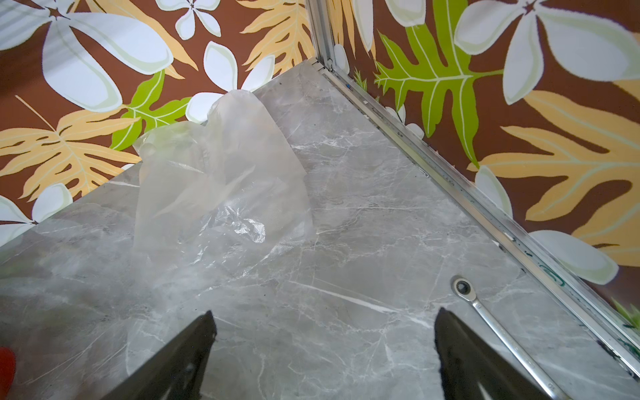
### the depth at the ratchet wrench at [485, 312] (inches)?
approx. 9.2 inches

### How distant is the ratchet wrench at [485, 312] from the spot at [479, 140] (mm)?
approx. 189 millimeters

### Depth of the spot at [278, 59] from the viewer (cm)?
approx. 50.4 centimeters

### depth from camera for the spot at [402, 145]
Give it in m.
approx. 0.353 meters

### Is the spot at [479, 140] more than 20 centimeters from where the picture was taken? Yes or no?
yes

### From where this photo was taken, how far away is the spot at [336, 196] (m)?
approx. 0.334 meters

